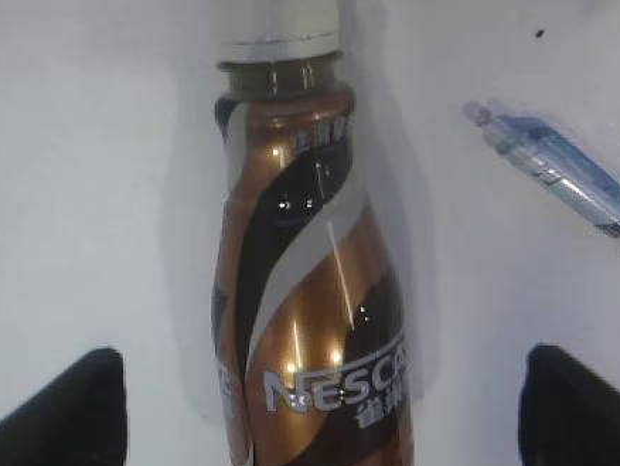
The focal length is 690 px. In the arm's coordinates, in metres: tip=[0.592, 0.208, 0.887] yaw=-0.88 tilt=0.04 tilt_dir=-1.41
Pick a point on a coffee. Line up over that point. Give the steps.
Coffee: at (307, 349)
Where the gripper would land: (314, 246)
Gap right in the image: about -0.002 m
Gap up in the image: about -0.027 m
Image right, in the arm's axes = (cos(yaw), sin(yaw)) = (cos(-0.88), sin(-0.88)) = (0.637, -0.771)
Image up, in the arm's axes = (-sin(yaw), cos(yaw)) = (0.771, 0.637)
Move = gap right * image right + gap up * image up = -0.002 * (0.637, -0.771) + (-0.027) * (0.771, 0.637) = (-0.022, -0.016) m
New position = tip + move = (0.592, 0.208) + (-0.022, -0.016) = (0.570, 0.192) m
Distance to move = sqrt((-0.022)^2 + (-0.016)^2) = 0.027 m
Lined up to begin with (within 0.02 m)? 0.027 >= 0.02, so no
